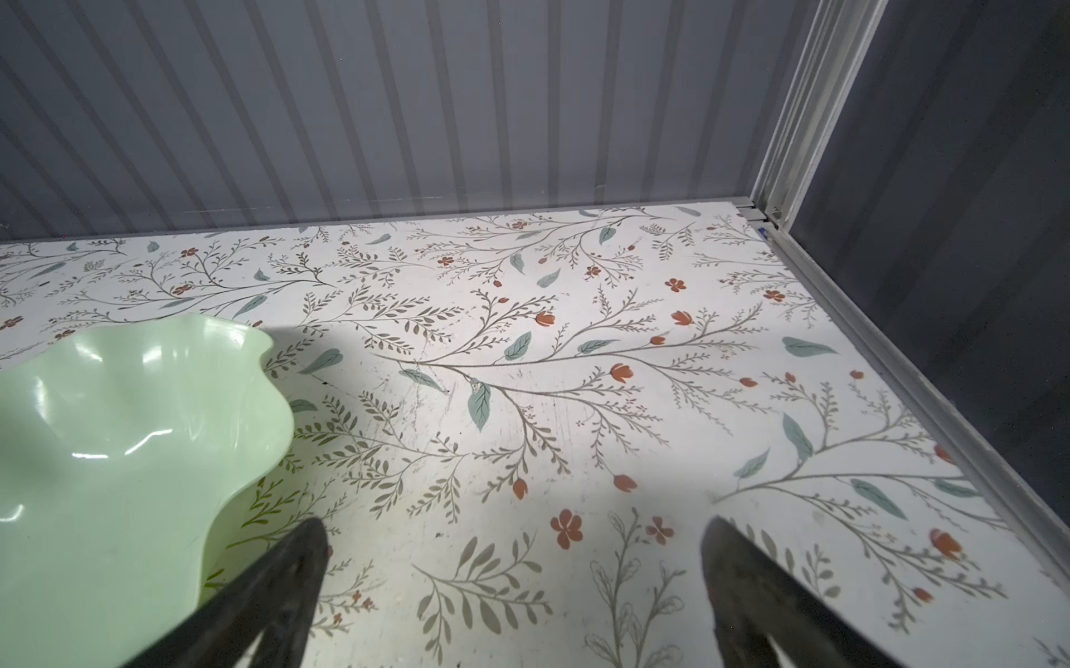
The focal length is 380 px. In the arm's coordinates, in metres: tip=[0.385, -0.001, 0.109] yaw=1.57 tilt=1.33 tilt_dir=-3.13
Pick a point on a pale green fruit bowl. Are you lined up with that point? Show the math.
Pale green fruit bowl: pixel (146, 418)
Going straight down, the gripper lands at: (523, 644)
Gap right in the image ~ -0.231 m
Gap up in the image ~ 0.106 m
Image right, in the arm's axes = (cos(yaw), sin(yaw)) = (cos(1.57), sin(1.57)) = (0.001, 1.000)
Image up, in the arm's axes = (-sin(yaw), cos(yaw)) = (-1.000, 0.001)
Move = gap right * image right + gap up * image up = -0.231 * (0.001, 1.000) + 0.106 * (-1.000, 0.001) = (-0.106, -0.231) m
Target = tip + move = (0.385, -0.001) + (-0.106, -0.231) = (0.279, -0.232) m
Distance to move = sqrt((-0.106)**2 + (-0.231)**2) = 0.254 m
Lined up (within 0.02 m)? 0.254 >= 0.02, so no
